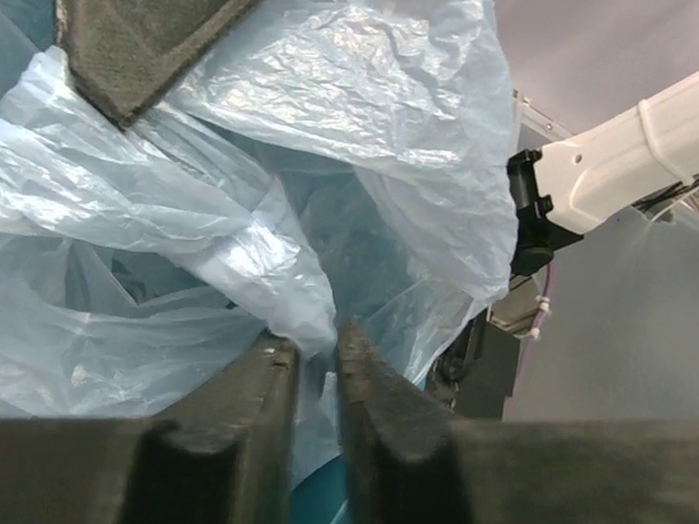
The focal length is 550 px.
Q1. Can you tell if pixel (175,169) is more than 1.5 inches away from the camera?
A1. yes

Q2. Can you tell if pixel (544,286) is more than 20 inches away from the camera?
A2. yes

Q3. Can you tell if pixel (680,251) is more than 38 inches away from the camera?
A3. no

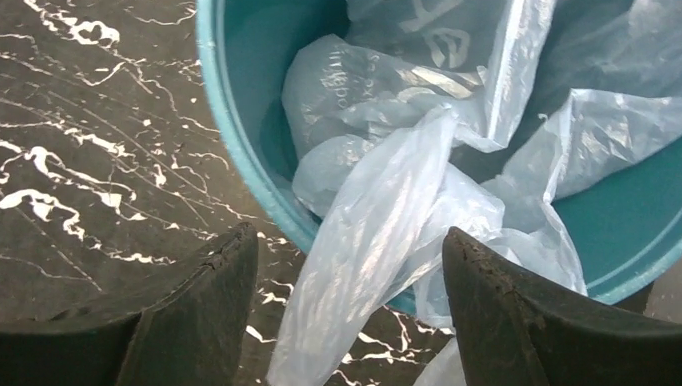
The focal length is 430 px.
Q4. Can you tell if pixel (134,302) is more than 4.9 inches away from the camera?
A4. no

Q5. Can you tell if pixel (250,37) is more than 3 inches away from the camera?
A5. yes

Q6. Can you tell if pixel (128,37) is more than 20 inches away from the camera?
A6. no

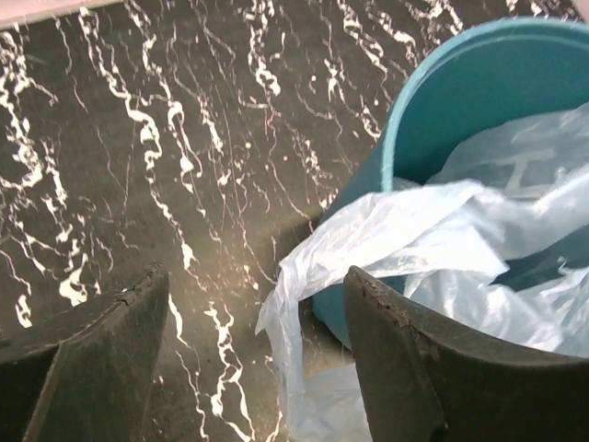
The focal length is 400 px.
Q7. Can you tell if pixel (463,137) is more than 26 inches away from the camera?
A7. no

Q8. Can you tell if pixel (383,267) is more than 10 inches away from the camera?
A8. no

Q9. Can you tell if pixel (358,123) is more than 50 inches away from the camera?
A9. no

